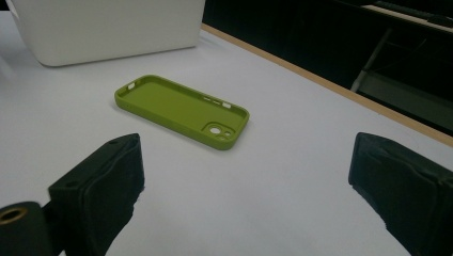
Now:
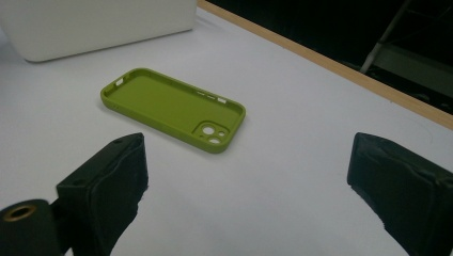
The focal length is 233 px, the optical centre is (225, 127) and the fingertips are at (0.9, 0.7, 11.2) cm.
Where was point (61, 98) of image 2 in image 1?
[76, 98]
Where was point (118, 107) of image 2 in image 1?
[131, 106]
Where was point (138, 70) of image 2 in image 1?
[148, 77]
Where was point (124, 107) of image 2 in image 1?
[137, 106]
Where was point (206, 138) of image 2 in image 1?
[214, 136]
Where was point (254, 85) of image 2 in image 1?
[255, 95]
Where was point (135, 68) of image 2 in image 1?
[145, 75]
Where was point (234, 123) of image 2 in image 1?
[239, 125]
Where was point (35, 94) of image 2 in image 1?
[51, 93]
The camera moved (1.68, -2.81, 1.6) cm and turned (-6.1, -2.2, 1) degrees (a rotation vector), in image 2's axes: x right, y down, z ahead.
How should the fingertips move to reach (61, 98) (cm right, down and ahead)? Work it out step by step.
Match in image 1: (76, 98)
Lens distortion: small
With the camera's turn undone = (76, 98) rotated by (6.1, 2.2, -1) degrees = (85, 76)
Parallax in x = 85 - 61 = 24 px
Pixels from centre = 85 - 225 = -140 px
Depth = (focal length * move right - pixels from centre * move ahead) / parallax = (233 * 1.68 - (-140) * 1.6) / 24 = (391.44 - (-224)) / 24 = 615.44 / 24 = 25.6 cm
Right of the camera ≈ -18.3 cm
Down from the camera ≈ -3.2 cm
Offset = (right, down, depth) - fingertips = (-18.3, -3.2, 25.6) - (0.9, 0.7, 11.2) = (-19.2, -3.9, 14.4) cm
Would the fingertips close on that exact spot? no
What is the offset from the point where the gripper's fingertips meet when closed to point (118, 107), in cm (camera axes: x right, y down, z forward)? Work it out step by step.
Match in image 1: (131, 106)
Lens distortion: small
With the camera's turn undone = (131, 106) rotated by (6.1, 2.2, -1) degrees = (139, 83)
Parallax in y = 83 - 107 = -24 px
Pixels from centre = 83 - 127 = -44 px
Depth = (focal length * move down - pixels from centre * move ahead) / parallax = (233 * (-2.81) - (-44) * 1.6) / (-24) = (-654.73 - (-70.4)) / (-24) = -584.33 / (-24) = 24.3 cm
Right of the camera ≈ -11.4 cm
Down from the camera ≈ -2.2 cm
Offset = (right, down, depth) - fingertips = (-11.4, -2.2, 24.3) - (0.9, 0.7, 11.2) = (-12.3, -2.9, 13.1) cm
Would the fingertips close on that exact spot? no
